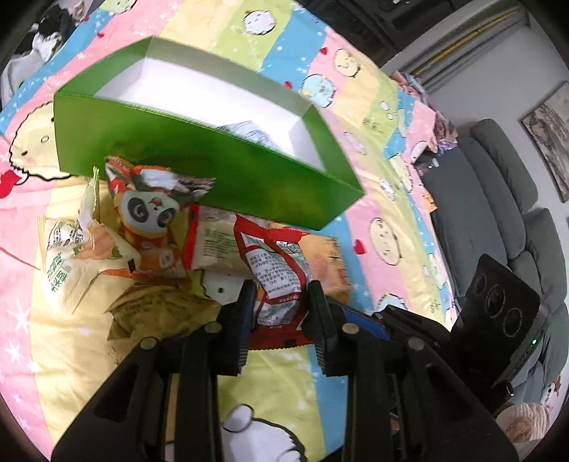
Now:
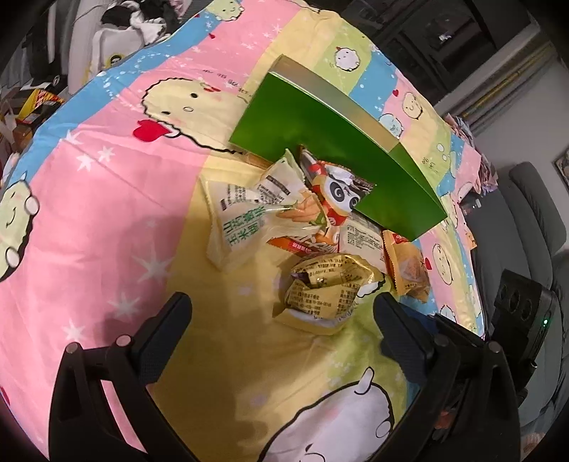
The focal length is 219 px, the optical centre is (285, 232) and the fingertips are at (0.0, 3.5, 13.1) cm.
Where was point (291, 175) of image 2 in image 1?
[85, 205]
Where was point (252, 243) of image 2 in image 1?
[75, 285]
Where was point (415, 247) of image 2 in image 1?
[322, 239]
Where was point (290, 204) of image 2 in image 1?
[82, 243]
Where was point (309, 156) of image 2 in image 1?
[110, 171]
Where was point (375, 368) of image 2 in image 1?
[253, 404]
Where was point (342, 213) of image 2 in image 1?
[151, 235]
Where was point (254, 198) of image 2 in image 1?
[66, 238]
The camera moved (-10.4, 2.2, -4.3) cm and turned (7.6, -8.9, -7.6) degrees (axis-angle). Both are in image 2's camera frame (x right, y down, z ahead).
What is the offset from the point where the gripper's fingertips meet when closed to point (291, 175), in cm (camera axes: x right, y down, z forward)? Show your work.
Match in image 1: (85, 205)
Lens distortion: too large to triangulate
Depth ≈ 14.8 cm
Right of the camera = (x - centre x) · depth / focal length = (291 - 285) · 14.8 / 219 = 0.4 cm
Down from the camera = (y - centre y) · depth / focal length = (175 - 232) · 14.8 / 219 = -3.9 cm
Offset = (right, down, depth) - fingertips = (0.4, -3.9, 14.8) - (0.0, 3.5, 13.1) = (0.4, -7.4, 1.7) cm
Between the fingers? no
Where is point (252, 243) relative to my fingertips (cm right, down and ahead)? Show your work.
Match in image 1: (75, 285)
Lens distortion: too large to triangulate
Depth ≈ 13.9 cm
Right of the camera = (x - centre x) · depth / focal length = (252 - 285) · 13.9 / 219 = -2.1 cm
Down from the camera = (y - centre y) · depth / focal length = (243 - 232) · 13.9 / 219 = 0.7 cm
Offset = (right, down, depth) - fingertips = (-2.1, 0.7, 13.9) - (0.0, 3.5, 13.1) = (-2.1, -2.8, 0.8) cm
Between the fingers? no
